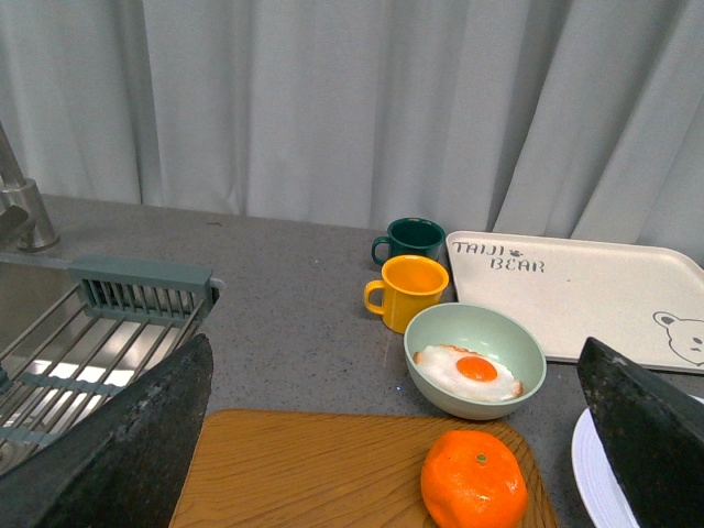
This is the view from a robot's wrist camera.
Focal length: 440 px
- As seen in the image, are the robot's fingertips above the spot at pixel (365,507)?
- Yes.
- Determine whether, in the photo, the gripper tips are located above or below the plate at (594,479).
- In the photo, the gripper tips are above the plate at (594,479).
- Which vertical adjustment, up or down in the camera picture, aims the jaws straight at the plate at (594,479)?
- Going by the hand-eye camera, the hand must shift toward the plate at (594,479) down.
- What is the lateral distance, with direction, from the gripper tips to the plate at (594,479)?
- The left-right offset of the plate at (594,479) with respect to the end effector is 18.3 centimeters to the right.
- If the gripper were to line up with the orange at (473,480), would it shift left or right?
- To line up with the orange at (473,480), the gripper must shift right.
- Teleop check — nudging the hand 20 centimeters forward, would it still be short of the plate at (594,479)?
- no
